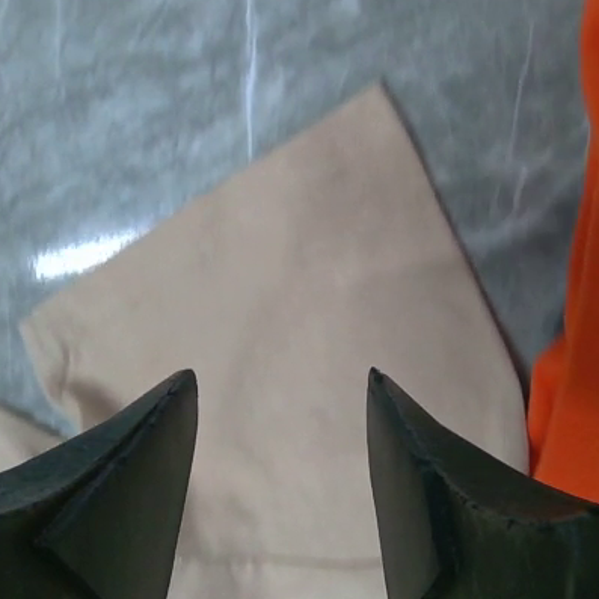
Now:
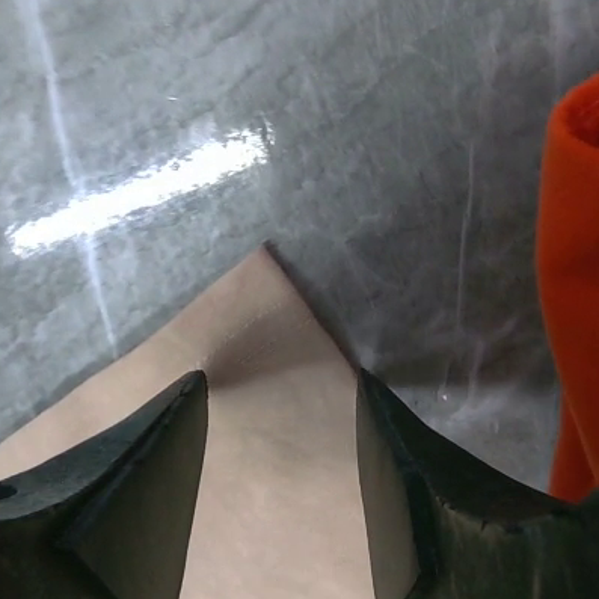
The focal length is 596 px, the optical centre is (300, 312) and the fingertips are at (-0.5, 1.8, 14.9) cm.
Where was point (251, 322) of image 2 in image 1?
[362, 143]
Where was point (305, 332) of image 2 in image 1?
[401, 153]
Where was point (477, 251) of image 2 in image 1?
[529, 97]
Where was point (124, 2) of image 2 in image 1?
out of view
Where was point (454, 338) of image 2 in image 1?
[506, 165]
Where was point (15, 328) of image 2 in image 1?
[177, 142]
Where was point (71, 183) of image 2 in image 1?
[247, 32]
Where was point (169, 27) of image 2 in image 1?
out of view
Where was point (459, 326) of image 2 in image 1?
[510, 156]
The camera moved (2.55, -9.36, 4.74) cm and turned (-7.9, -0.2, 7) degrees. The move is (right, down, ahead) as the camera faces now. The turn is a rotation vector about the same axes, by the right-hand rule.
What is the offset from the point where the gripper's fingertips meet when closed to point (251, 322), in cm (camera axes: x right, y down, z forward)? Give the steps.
In image 1: (362, 143)
Lens distortion: small
Corrected for the turn = (362, 143) rotated by (7.9, 0.2, -7) degrees = (340, 43)
Disparity in y = 43 − 322 = -279 px
Pixels from centre = 43 − 312 = -269 px
Depth = (focal length × move down − pixels from centre × move ahead) / disparity = (596 × (-9.36) − (-269) × 4.74) / (-279) = (-5578.56 − (-1275.06)) / (-279) = -4303.5 / (-279) = 15.4 cm
Right of the camera = (x − centre x) × depth / focal length = (251 − 300) × 15.4 / 596 = -1.3 cm
Down from the camera = (y − centre y) × depth / focal length = (322 − 312) × 15.4 / 596 = 0.3 cm
Offset = (right, down, depth) − fingertips = (-1.3, 0.3, 15.4) − (-0.5, 1.8, 14.9) = (-0.8, -1.5, 0.5) cm
Between the fingers? no
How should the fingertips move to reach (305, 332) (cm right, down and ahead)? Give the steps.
In image 1: (401, 153)
Lens distortion: small
Corrected for the turn = (401, 153) rotated by (7.9, 0.2, -7) degrees = (382, 49)
Disparity in y = 49 − 332 = -283 px
Pixels from centre = 49 − 312 = -263 px
Depth = (focal length × move down − pixels from centre × move ahead) / disparity = (596 × (-9.36) − (-263) × 4.74) / (-283) = (-5578.56 − (-1246.62)) / (-283) = -4331.94 / (-283) = 15.3 cm
Right of the camera = (x − centre x) × depth / focal length = (305 − 300) × 15.3 / 596 = 0.1 cm
Down from the camera = (y − centre y) × depth / focal length = (332 − 312) × 15.3 / 596 = 0.5 cm
Offset = (right, down, depth) − fingertips = (0.1, 0.5, 15.3) − (-0.5, 1.8, 14.9) = (0.6, -1.3, 0.4) cm
Between the fingers? maybe
